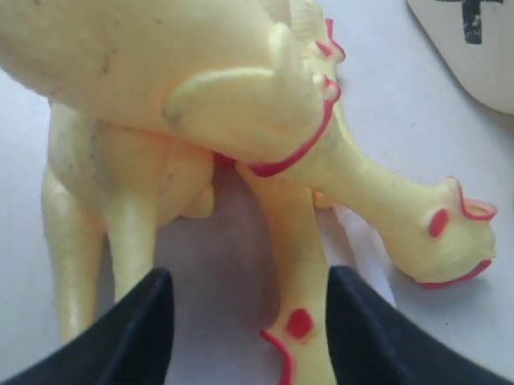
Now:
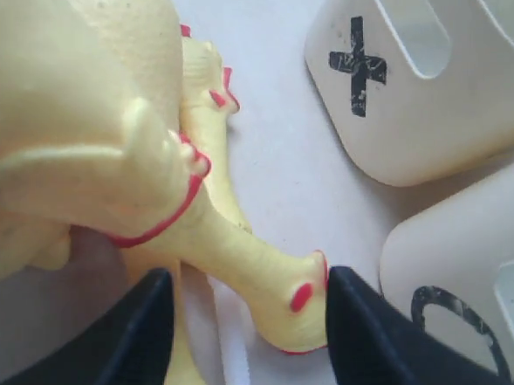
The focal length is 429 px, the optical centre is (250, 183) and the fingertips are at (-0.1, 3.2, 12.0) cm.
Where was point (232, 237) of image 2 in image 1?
[364, 164]
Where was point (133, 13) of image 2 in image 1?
out of view
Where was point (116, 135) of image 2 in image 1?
[265, 57]
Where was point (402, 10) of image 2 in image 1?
out of view
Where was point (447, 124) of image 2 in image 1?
out of view
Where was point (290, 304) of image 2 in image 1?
[427, 229]
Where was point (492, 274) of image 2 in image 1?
out of view
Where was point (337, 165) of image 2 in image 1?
[454, 100]
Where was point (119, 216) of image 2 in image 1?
[270, 137]
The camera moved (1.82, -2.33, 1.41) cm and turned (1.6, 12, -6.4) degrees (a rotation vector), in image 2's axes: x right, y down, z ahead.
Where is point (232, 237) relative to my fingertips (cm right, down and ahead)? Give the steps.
In image 1: (364, 164)
Lens distortion: small
With the camera's turn undone = (364, 164) rotated by (-1.6, -12, 6.4) degrees = (272, 184)
Shift in y = 184 - 237 = -53 px
Pixels from centre = 184 - 183 = 1 px
Depth = (focal length * move down - pixels from centre * move ahead) / shift = (429 * (-2.33) - 1 * 1.41) / (-53) = (-999.57 - 1.41) / (-53) = -1000.98 / (-53) = 18.9 cm
Right of the camera = (x - centre x) * depth / focal length = (232 - 250) * 18.9 / 429 = -0.8 cm
Down from the camera = (y - centre y) * depth / focal length = (237 - 183) * 18.9 / 429 = 2.4 cm
From the fingertips = (right, down, depth) - fingertips = (-0.8, 2.4, 18.9) - (-0.1, 3.2, 12.0) = (-0.7, -0.8, 6.9) cm
Between the fingers? no
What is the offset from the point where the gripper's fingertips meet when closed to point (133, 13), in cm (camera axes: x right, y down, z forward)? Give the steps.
In image 1: out of view, so can't triangulate
Depth by eye: about 20.5 cm
Right of the camera: about -5.5 cm
Down from the camera: about -8.0 cm
From the fingertips = (right, down, depth) - fingertips = (-5.5, -8.0, 20.5) - (-0.1, 3.2, 12.0) = (-5.4, -11.2, 8.5) cm
Between the fingers? no
